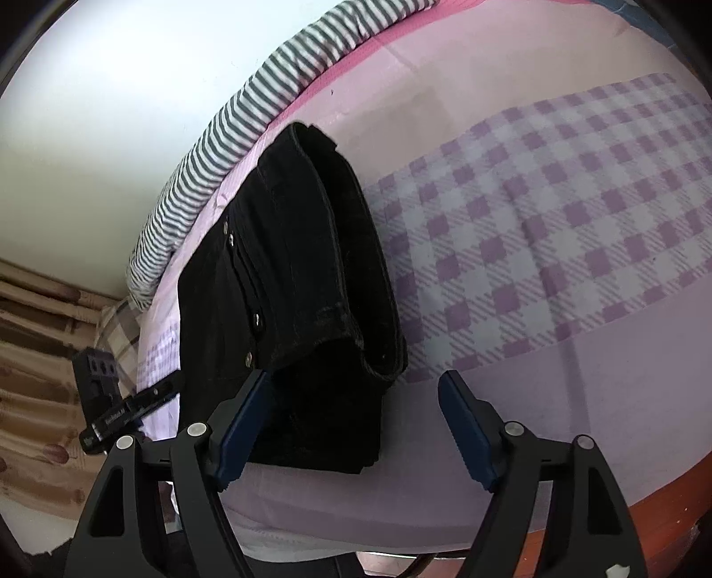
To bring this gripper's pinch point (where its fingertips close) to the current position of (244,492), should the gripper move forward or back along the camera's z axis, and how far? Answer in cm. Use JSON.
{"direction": "forward", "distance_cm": 4.6}

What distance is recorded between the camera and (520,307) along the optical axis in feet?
0.336

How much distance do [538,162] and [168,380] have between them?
13.73 inches

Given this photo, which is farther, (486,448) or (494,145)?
(494,145)

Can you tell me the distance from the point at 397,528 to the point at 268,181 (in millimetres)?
204

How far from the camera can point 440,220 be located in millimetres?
138

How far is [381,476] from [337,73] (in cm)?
44.1

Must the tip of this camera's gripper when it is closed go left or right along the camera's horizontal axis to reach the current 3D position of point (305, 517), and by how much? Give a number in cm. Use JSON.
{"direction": "left", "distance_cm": 3.4}

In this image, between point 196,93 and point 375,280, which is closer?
point 375,280

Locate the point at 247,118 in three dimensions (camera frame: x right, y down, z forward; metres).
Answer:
(-0.170, -0.288, 0.340)

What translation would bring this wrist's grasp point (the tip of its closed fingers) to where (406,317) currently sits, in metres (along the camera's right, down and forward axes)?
(0.025, -0.028, 0.007)

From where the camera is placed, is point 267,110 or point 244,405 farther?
point 267,110

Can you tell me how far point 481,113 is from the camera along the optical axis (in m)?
0.135

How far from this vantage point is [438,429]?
0.110 m

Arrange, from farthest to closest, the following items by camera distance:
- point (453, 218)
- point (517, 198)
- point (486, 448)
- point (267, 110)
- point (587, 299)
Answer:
point (267, 110) > point (453, 218) > point (517, 198) > point (587, 299) > point (486, 448)

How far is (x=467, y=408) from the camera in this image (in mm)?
80

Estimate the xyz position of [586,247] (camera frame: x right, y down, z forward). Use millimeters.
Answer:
(102, -23, 87)

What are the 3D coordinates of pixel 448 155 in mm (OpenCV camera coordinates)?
(57, -88, 144)

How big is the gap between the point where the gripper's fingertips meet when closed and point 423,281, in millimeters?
57

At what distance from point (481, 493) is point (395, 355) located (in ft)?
0.248

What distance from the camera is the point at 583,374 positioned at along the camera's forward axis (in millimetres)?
77

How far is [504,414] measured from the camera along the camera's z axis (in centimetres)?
9.4

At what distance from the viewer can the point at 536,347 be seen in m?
0.094

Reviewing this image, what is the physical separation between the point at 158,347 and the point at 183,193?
0.323m

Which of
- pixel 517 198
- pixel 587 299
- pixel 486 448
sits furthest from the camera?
pixel 517 198

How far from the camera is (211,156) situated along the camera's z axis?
1.244ft

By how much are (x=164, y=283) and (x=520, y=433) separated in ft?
2.343
